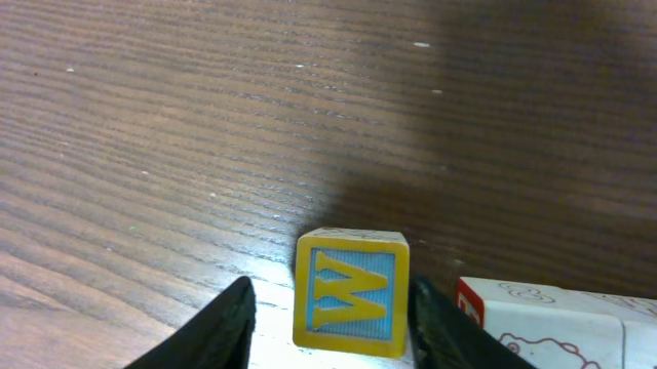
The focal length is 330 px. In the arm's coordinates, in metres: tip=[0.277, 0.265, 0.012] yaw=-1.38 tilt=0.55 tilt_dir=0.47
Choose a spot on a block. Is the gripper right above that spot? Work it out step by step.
Block: at (352, 260)
Where the gripper would land: (324, 305)
Gap right in the picture ~ 0.009 m
Gap up in the picture ~ 0.015 m
Picture right, in the arm's axes = (cos(yaw), sin(yaw)) = (cos(-1.38), sin(-1.38)) = (0.190, -0.982)
Picture up, in the arm's axes = (-sin(yaw), cos(yaw)) = (0.982, 0.190)
Move = gap right * picture right + gap up * picture up = 0.009 * (0.190, -0.982) + 0.015 * (0.982, 0.190) = (0.016, -0.006) m
New position = tip + move = (0.277, 0.265) + (0.016, -0.006) = (0.293, 0.259) m
Length of the move = sqrt(0.016**2 + (-0.006)**2) = 0.017 m
Lined up (within 0.02 m)? 0.017 < 0.02, so yes
